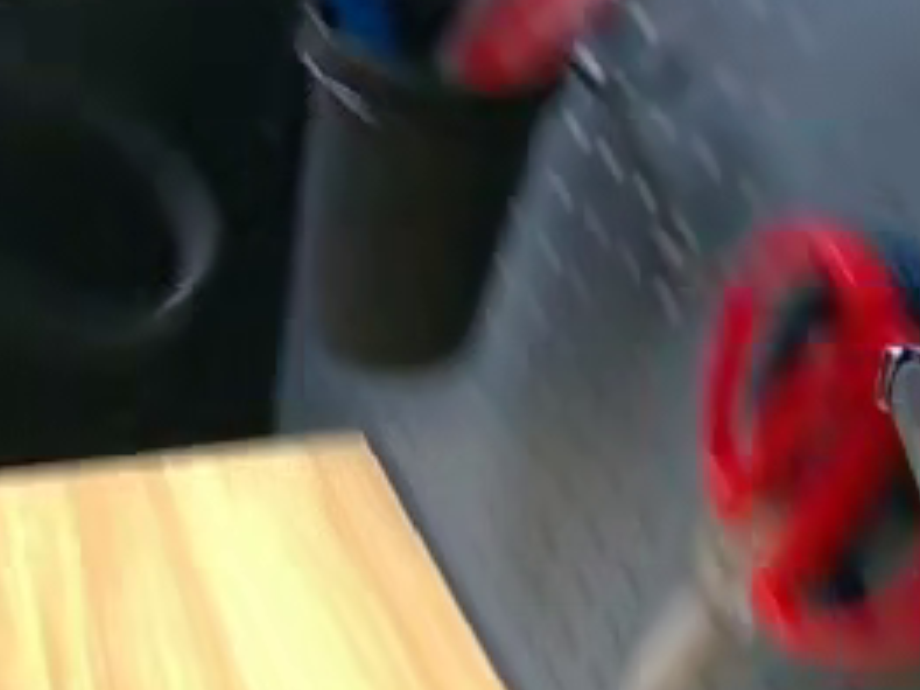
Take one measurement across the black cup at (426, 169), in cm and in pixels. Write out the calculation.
Actual span ≈ 6.4 cm
Edge pixels: (307, 171), (524, 168)
Apparent span = √((524 − 307)² + (171 − 168)²) = 217 px
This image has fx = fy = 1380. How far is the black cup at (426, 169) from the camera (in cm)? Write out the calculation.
Depth = focal length × actual span ÷ apparent span = 1380 × 6.4 ÷ 217 = 40.7 cm
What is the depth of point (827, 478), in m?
0.300
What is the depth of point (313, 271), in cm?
44.3
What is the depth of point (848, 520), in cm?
30.2
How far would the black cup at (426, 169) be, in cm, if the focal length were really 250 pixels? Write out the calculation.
Depth = focal length × actual span ÷ apparent span = 250 × 6.4 ÷ 217 = 7.4 cm
